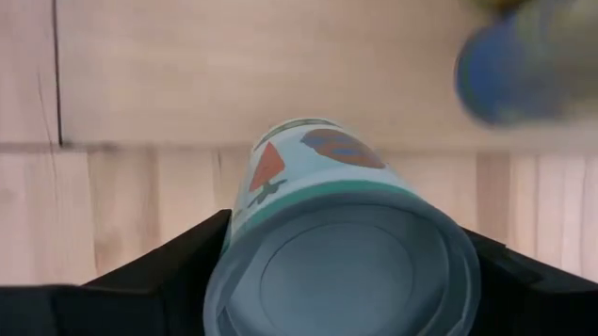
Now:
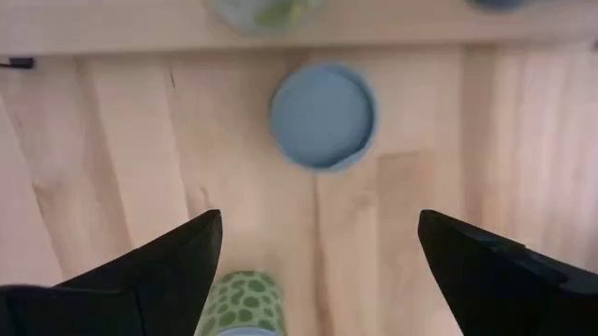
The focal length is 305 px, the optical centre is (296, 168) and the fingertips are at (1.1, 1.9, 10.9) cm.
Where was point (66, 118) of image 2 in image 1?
[131, 190]
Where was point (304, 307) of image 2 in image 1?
out of view
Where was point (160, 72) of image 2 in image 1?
[210, 157]
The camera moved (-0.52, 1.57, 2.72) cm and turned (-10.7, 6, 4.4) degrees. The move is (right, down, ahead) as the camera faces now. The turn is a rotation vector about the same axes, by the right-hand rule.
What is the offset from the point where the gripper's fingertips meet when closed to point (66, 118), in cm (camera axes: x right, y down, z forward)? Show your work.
Same point in image 1: (131, 190)
Lens distortion: small
Corrected for the turn = (131, 190) rotated by (10.7, -6, -4.4) degrees = (87, 147)
Disparity in y = 147 - 118 = 29 px
Pixels from centre = 147 - 168 = -21 px
Depth = (focal length * move down - pixels from centre * move ahead) / disparity = (305 * 1.57 - (-21) * 2.72) / 29 = (478.85 - (-57.12)) / 29 = 535.97 / 29 = 18.5 cm
Right of the camera ≈ -14.1 cm
Down from the camera ≈ -3.1 cm
Offset = (right, down, depth) - fingertips = (-14.1, -3.1, 18.5) - (1.1, 1.9, 10.9) = (-15.2, -5.0, 7.6) cm
Would the fingertips close on that exact spot? no
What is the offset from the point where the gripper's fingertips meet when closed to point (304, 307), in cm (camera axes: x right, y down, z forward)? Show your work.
Same point in image 1: out of view, so can't triangulate
Depth by eye ≈ 25.8 cm
Right of the camera = (x - centre x) * depth / focal length = (304 - 296) * 25.8 / 305 = 0.7 cm
Down from the camera = (y - centre y) * depth / focal length = (307 - 168) * 25.8 / 305 = 11.8 cm
Offset = (right, down, depth) - fingertips = (0.7, 11.8, 25.8) - (1.1, 1.9, 10.9) = (-0.4, 9.9, 14.9) cm
Would the fingertips close on that exact spot? no
